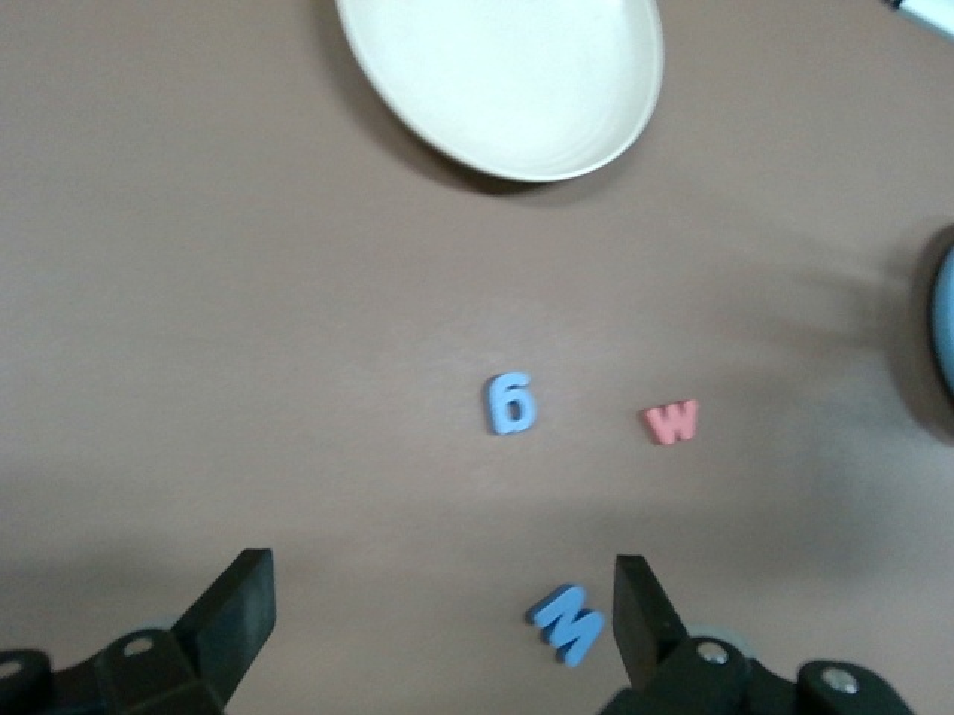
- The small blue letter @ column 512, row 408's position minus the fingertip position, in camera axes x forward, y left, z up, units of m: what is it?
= (0.158, -0.027, 0.037)
